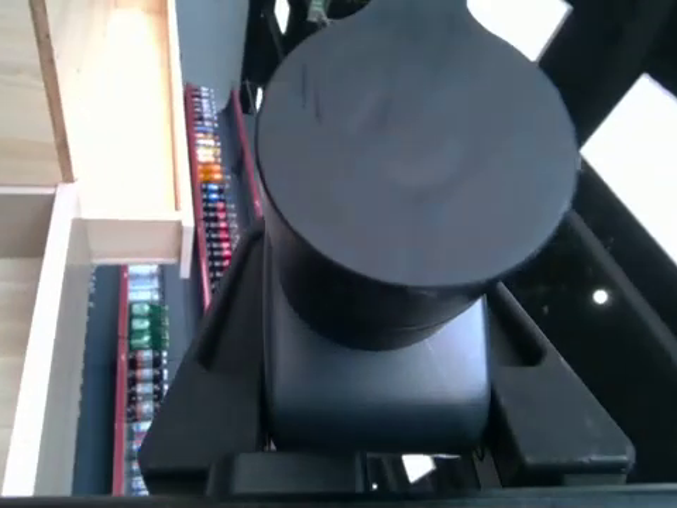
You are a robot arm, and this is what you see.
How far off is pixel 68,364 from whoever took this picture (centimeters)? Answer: ~56.3 cm
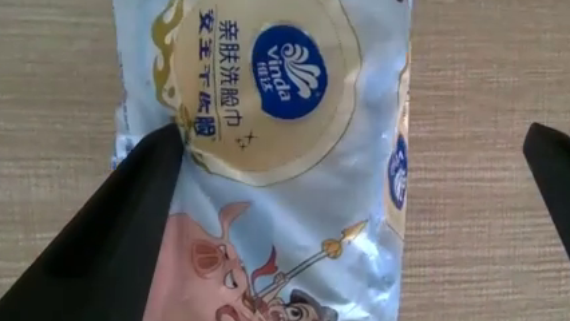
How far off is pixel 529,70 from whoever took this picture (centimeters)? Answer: ~20.2 cm
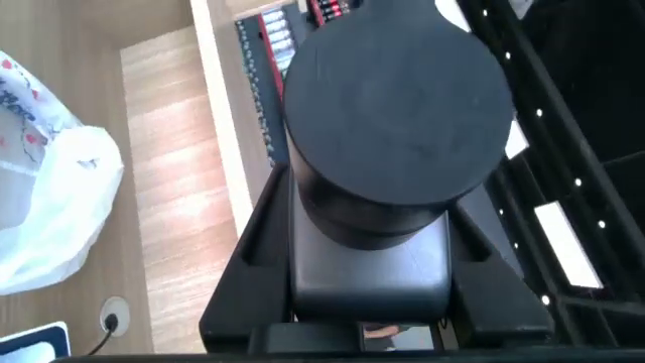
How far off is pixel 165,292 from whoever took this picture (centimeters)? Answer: ~56.4 cm
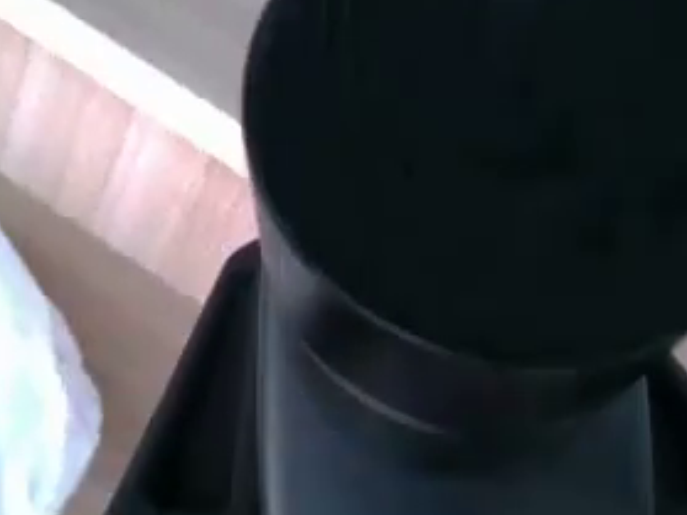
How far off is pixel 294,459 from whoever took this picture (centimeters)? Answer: ~7.5 cm
